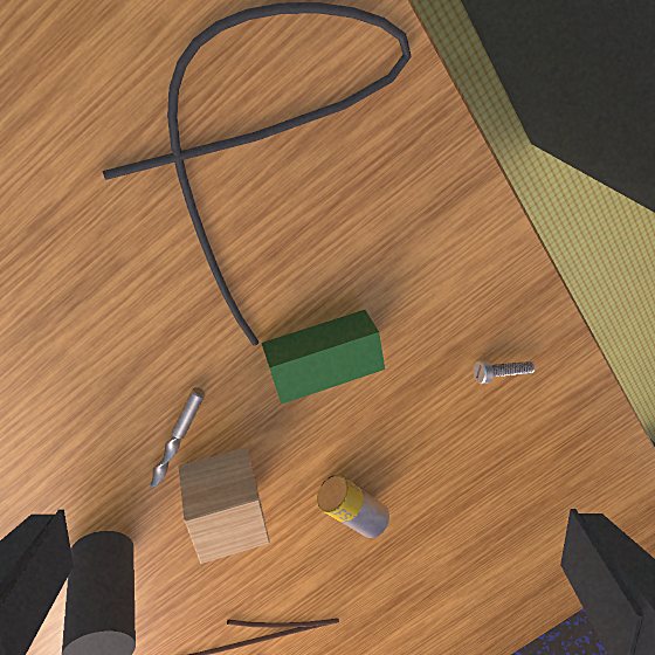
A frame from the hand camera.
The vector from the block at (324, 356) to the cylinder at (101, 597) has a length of 19 cm.
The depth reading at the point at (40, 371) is 30 cm.
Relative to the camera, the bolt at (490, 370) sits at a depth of 37 cm.
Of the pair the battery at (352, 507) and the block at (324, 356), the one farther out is the battery.
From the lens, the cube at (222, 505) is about 33 cm away.
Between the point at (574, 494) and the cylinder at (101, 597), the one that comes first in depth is the cylinder at (101, 597).
